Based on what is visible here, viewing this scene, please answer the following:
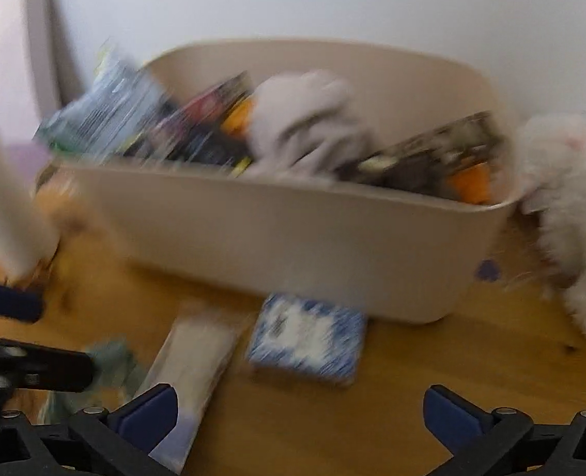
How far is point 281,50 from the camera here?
0.31 metres

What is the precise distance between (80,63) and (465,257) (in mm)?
579

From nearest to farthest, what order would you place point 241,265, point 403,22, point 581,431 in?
point 581,431
point 241,265
point 403,22

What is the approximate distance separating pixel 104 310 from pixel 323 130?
0.20 meters

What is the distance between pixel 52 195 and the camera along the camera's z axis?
0.38 m

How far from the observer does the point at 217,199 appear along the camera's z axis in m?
0.19

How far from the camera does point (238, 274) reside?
0.793ft

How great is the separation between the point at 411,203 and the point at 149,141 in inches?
6.01

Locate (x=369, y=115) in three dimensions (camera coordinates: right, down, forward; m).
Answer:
(0.067, -0.111, 0.326)

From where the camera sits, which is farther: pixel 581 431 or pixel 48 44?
pixel 48 44

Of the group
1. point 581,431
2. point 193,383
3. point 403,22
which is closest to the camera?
point 581,431

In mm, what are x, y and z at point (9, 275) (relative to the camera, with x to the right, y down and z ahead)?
(-262, 23, 280)

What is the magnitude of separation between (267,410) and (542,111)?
0.37 meters

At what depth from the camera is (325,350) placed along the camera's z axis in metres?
0.21

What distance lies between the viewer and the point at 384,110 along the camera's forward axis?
0.32 metres

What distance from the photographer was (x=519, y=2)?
0.837 feet

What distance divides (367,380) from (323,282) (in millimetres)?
66

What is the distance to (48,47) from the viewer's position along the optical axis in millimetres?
419

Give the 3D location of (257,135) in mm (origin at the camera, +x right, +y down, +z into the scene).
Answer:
(-23, -66, 237)

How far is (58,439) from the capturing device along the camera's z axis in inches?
2.67

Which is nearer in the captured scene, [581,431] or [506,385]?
[581,431]

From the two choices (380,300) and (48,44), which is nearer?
(380,300)

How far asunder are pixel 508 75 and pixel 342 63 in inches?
6.55
